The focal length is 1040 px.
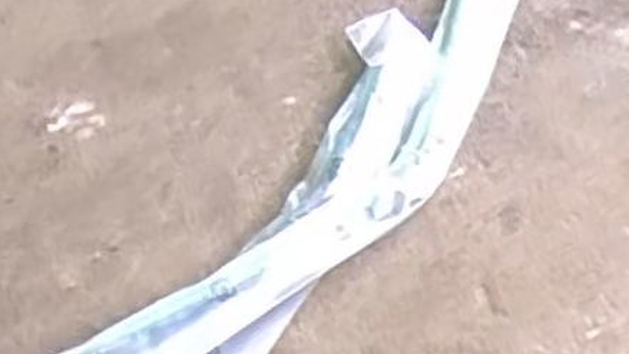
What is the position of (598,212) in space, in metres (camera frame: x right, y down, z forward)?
(0.209, 0.027, 0.779)

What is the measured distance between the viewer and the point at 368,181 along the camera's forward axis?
2.438 feet

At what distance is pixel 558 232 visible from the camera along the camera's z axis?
2.505 ft

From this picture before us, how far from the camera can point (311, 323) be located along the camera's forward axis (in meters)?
0.699

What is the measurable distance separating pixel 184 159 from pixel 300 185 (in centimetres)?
9.1

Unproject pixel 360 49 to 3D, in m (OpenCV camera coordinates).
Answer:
(0.037, -0.102, 0.847)

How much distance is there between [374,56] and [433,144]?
9.8 centimetres

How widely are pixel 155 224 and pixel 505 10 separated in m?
0.362

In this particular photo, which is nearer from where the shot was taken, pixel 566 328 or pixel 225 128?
pixel 566 328

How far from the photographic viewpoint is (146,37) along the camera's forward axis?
83.3cm

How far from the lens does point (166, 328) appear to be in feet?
2.116

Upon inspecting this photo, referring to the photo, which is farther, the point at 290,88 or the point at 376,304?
the point at 290,88

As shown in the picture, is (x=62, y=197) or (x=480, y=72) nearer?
(x=62, y=197)

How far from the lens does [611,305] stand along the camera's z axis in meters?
0.729

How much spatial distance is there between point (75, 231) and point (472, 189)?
0.951 feet

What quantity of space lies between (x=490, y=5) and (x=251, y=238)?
322mm

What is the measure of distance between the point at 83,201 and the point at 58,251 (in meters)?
0.046

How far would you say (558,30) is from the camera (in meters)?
0.894

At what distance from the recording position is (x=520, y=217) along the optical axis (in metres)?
0.769

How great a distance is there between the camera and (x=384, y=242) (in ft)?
2.410

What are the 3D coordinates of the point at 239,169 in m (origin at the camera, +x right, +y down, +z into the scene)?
(-0.055, -0.005, 0.770)
